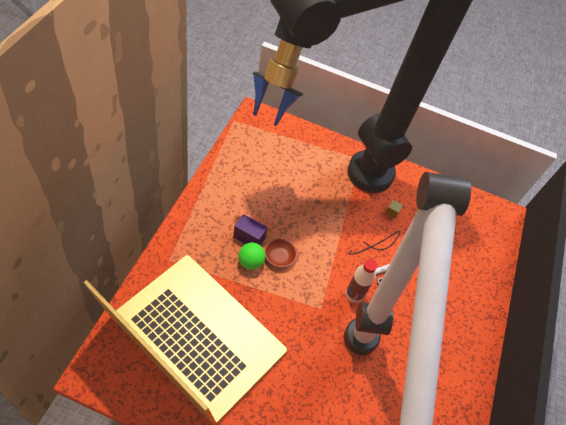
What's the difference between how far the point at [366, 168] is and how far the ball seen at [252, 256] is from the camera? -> ~0.21m
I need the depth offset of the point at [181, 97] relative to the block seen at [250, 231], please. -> ~0.41m
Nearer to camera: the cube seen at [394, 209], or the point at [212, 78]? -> the cube seen at [394, 209]
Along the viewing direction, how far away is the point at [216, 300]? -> ~1.32m
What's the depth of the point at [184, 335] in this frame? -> ~1.26m
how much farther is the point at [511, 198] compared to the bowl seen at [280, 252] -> ~0.37m
